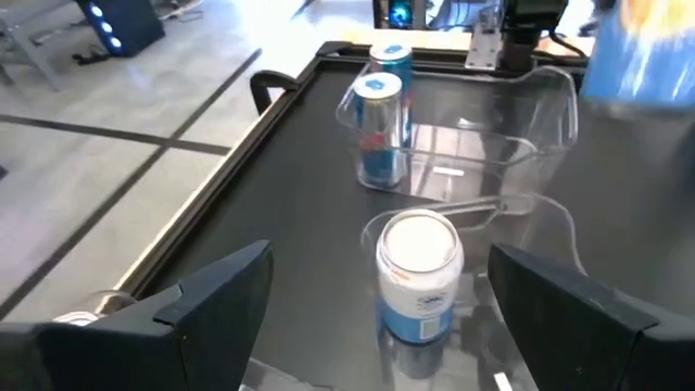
At full length, the silver-blue can near (377, 86) measures close to 14.4 centimeters.
For the silver-blue can near (377, 86), the width is 4.9 centimeters.
Measured across, the silver-white can near (418, 246) comes to 5.8 centimeters.
The camera is separated from the silver-blue can near (377, 86) by 38.3 centimeters.
